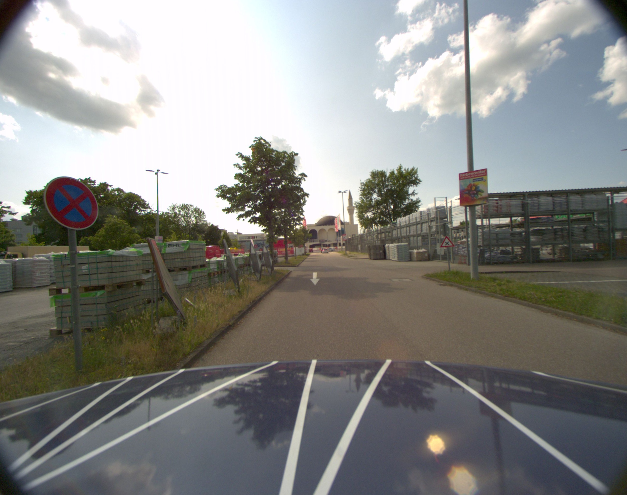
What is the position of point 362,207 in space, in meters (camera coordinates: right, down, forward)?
(12.68, -11.43, 59.04)

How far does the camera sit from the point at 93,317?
13.3 feet

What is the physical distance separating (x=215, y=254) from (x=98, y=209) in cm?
4873

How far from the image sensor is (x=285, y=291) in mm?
8836

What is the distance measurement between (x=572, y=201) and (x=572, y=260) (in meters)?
3.87

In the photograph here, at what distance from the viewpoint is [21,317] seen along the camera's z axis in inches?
273

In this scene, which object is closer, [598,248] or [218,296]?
[218,296]

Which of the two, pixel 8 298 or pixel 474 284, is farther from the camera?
pixel 8 298

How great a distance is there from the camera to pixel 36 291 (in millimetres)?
12617

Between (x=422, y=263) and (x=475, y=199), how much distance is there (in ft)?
35.4

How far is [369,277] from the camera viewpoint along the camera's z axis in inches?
457

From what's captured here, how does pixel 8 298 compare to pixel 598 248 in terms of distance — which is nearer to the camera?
pixel 8 298

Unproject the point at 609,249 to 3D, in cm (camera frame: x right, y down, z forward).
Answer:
(1948, -1, 1454)

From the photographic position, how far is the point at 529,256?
14329mm

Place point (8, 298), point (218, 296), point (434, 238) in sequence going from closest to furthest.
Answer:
point (218, 296) → point (8, 298) → point (434, 238)

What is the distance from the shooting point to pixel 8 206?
157 feet

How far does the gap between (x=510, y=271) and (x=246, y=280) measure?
1347 cm

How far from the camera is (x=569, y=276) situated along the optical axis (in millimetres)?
9396

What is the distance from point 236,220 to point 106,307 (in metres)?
10.2

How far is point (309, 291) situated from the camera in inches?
335

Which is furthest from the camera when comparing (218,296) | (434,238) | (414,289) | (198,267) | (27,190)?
(27,190)

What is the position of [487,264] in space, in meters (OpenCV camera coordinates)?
(11.39, 0.94, 14.49)

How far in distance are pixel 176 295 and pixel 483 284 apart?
10.1 metres
